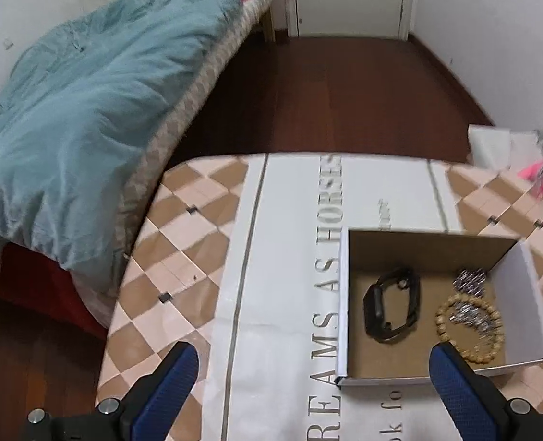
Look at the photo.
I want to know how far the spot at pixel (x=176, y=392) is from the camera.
Measured from the camera, the spot at pixel (x=176, y=392) is 0.089 m away.

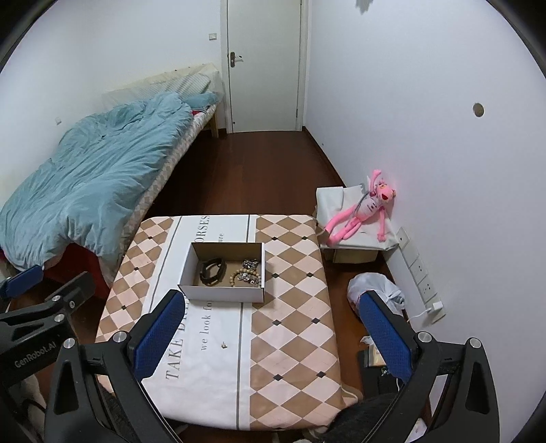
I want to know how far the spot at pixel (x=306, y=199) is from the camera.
Measured from the camera, the spot at pixel (x=306, y=199) is 1.456 m away.

